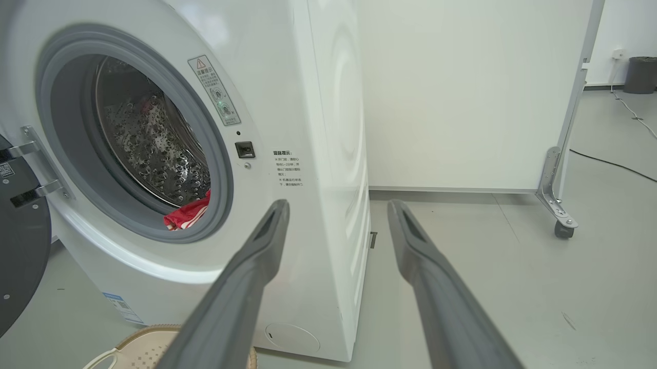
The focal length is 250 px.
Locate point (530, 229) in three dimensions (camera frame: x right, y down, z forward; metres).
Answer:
(0.670, 0.105, 0.798)

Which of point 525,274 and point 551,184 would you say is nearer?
point 525,274

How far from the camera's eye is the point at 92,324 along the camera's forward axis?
26.46 inches

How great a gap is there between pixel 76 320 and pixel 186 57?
34.00 inches

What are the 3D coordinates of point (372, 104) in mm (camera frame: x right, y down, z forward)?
(154, -306, 821)

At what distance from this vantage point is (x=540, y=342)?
500 mm

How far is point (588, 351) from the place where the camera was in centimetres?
46.6

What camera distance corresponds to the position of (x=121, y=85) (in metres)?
0.488

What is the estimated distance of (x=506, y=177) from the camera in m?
0.845

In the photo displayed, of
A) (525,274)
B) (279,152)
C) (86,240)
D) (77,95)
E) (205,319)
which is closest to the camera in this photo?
(205,319)

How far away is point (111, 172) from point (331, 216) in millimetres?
445

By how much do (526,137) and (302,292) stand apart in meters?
0.831

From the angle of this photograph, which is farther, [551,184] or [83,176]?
[551,184]

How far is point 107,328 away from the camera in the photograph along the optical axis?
0.658m

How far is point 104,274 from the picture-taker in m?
0.528

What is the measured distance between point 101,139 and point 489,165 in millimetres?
1043

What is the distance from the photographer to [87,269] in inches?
21.08

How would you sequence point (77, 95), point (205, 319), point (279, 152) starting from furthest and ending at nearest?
point (77, 95) → point (279, 152) → point (205, 319)

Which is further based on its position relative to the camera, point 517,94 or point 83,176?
point 517,94

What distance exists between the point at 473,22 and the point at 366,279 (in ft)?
2.462

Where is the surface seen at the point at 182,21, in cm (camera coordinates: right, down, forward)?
(-14.6, -18.0, 25.5)

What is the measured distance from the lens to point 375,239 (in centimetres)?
85.2

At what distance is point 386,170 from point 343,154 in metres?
0.551
